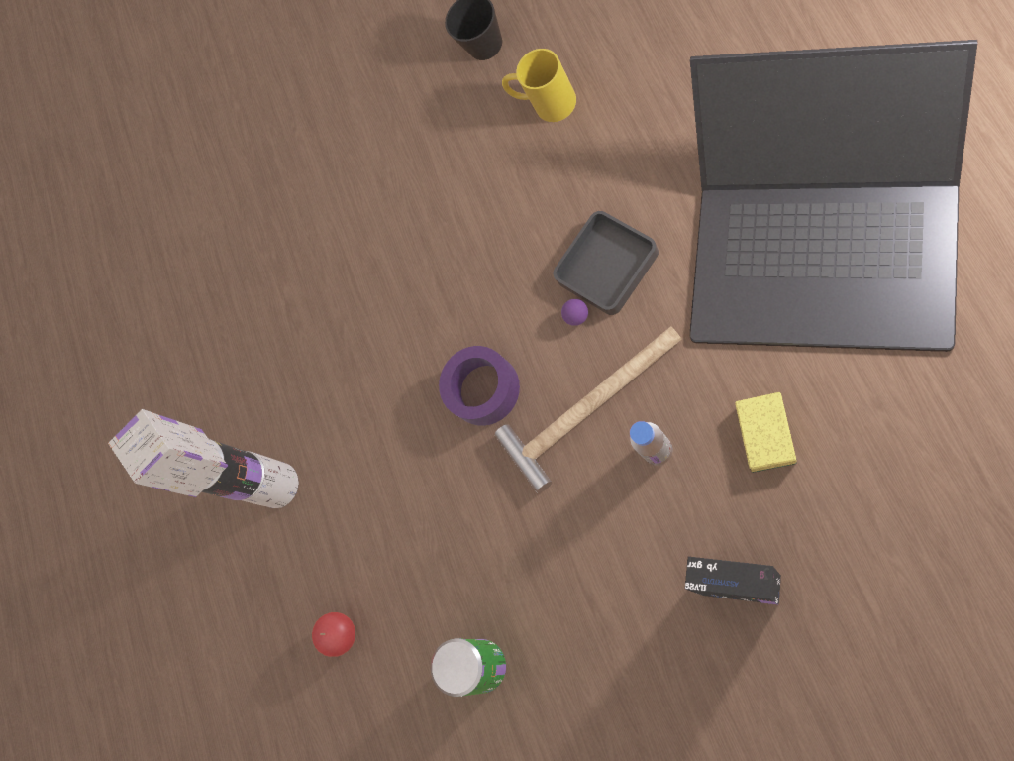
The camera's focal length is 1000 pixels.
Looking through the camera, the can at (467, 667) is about 1.33 m away.
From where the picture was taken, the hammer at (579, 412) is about 1.45 m away.
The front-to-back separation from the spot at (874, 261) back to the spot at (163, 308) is 0.38 m.
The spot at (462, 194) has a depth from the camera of 1.63 m.
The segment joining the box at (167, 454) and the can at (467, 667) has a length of 0.48 m.
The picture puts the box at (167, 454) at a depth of 1.27 m.
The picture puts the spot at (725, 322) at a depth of 1.43 m.
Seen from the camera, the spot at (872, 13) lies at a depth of 1.49 m.
